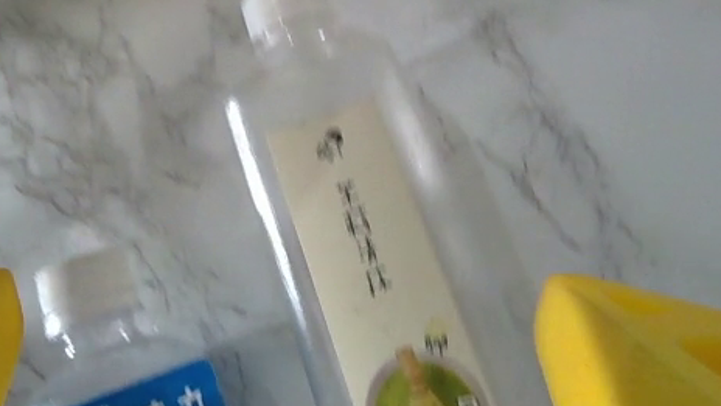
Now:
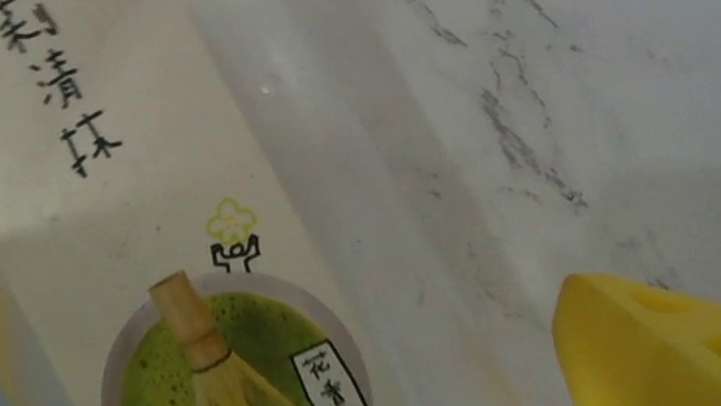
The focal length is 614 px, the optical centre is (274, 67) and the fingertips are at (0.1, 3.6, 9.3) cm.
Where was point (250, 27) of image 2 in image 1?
[442, 221]
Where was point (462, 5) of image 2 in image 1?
[580, 224]
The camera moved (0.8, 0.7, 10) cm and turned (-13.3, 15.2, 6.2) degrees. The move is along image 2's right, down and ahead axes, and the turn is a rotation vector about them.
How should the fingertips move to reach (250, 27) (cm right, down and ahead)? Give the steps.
Same point in image 1: (442, 221)
Lens distortion: small
With the camera's turn undone = (442, 221) rotated by (13.3, -15.2, -6.2) degrees = (280, 63)
Shift in y = 63 - 27 = 36 px
Pixels from centre = 63 - 67 = -4 px
Depth = (focal length * move down - pixels from centre * move ahead) / shift = (614 * 0.7 - (-4) * 10) / 36 = (429.8 - (-40)) / 36 = 469.8 / 36 = 13.1 cm
Right of the camera = (x - centre x) * depth / focal length = (250 - 274) * 13.1 / 614 = -0.5 cm
Down from the camera = (y - centre y) * depth / focal length = (27 - 67) * 13.1 / 614 = -0.9 cm
Offset = (right, down, depth) - fingertips = (-0.5, -0.9, 13.1) - (0.1, 3.6, 9.3) = (-0.6, -4.5, 3.8) cm
Between the fingers? no
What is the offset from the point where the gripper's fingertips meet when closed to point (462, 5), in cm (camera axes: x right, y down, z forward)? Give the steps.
Same point in image 1: (580, 224)
Lens distortion: small
With the camera's turn undone = (580, 224) rotated by (13.3, -15.2, -6.2) degrees = (397, 49)
Shift in x = 397 - 462 = -65 px
Pixels from centre = 397 - 274 = 123 px
Depth = (focal length * move right - pixels from centre * move ahead) / shift = (614 * 0.8 - 123 * 10) / (-65) = (491.2 - 1230) / (-65) = -738.8 / (-65) = 11.4 cm
Right of the camera = (x - centre x) * depth / focal length = (462 - 274) * 11.4 / 614 = 3.5 cm
Down from the camera = (y - centre y) * depth / focal length = (5 - 67) * 11.4 / 614 = -1.2 cm
Offset = (right, down, depth) - fingertips = (3.5, -1.2, 11.4) - (0.1, 3.6, 9.3) = (3.4, -4.8, 2.1) cm
Between the fingers? no
